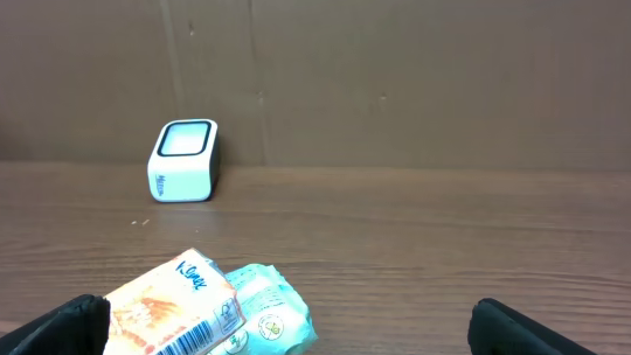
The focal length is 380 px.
I want to know how far the point at 30,144 is from the camera. Around 706 millimetres.
Of the point at 290,276 and the point at 497,315, which lies nearer to the camera? The point at 497,315.
Compare the point at 526,123 with the point at 379,341: which one is closer to the camera? The point at 379,341.
